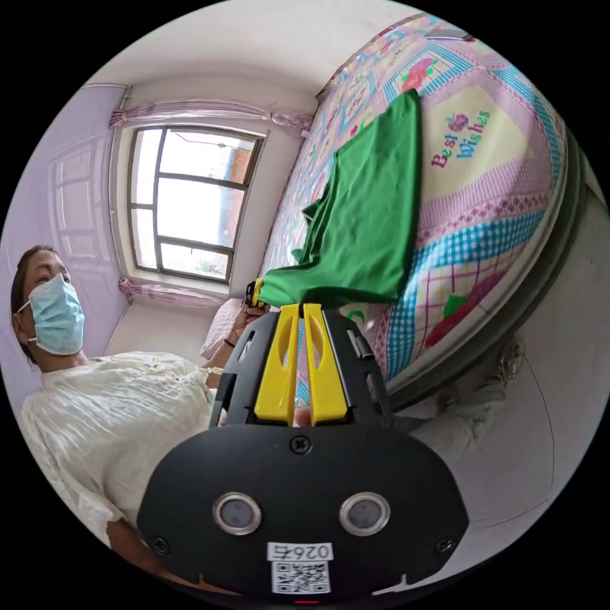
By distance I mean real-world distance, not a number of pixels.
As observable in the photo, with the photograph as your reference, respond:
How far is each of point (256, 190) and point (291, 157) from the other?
0.69 metres

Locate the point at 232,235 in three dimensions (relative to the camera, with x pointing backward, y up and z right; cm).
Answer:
(-290.7, 133.6, -131.3)

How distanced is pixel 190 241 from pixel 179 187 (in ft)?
3.32

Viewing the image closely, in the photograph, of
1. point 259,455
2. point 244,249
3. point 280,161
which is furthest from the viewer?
point 244,249

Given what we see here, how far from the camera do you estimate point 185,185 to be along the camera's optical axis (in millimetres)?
2074

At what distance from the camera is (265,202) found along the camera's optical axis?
238.4 cm

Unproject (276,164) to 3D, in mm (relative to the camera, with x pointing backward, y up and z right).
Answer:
(-2001, 2014, -408)

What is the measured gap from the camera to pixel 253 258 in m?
3.04

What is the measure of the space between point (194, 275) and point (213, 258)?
634 mm

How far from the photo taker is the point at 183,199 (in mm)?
2235

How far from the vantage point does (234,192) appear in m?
2.35

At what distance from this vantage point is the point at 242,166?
2.09 m

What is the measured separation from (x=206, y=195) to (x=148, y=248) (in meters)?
1.75

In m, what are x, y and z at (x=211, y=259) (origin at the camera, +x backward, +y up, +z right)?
(-3.201, 0.999, -1.855)

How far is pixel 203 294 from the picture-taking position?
3.43m

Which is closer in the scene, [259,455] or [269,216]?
[259,455]

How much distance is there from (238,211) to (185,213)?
973 millimetres

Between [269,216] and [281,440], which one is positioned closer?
[281,440]

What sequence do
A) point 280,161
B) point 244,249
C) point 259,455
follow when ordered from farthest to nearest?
point 244,249 → point 280,161 → point 259,455

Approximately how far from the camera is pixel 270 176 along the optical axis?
2119 mm

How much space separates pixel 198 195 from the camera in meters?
2.25

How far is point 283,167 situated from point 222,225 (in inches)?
56.26

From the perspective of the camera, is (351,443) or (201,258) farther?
(201,258)
